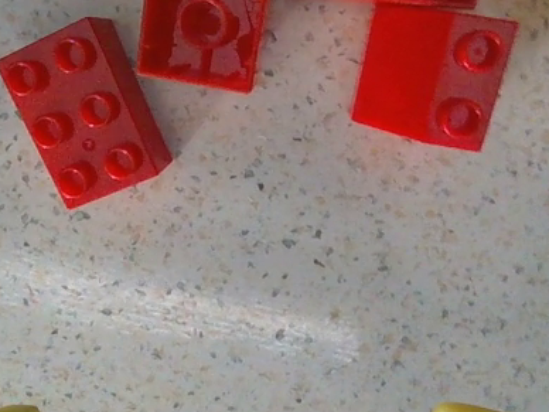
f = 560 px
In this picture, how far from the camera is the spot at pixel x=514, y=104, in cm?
The z-distance from the camera to the spot at pixel x=514, y=104 is 16.8 cm.

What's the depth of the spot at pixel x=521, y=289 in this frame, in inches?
Looking through the camera, the spot at pixel x=521, y=289 is about 7.3 in away.

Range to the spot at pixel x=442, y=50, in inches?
The spot at pixel x=442, y=50 appears at a camera distance of 5.4 in.

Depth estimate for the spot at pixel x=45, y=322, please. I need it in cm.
Looking through the camera, the spot at pixel x=45, y=322 is about 19.8 cm away.

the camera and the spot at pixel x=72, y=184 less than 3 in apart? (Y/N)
N

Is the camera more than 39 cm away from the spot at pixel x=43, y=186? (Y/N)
N

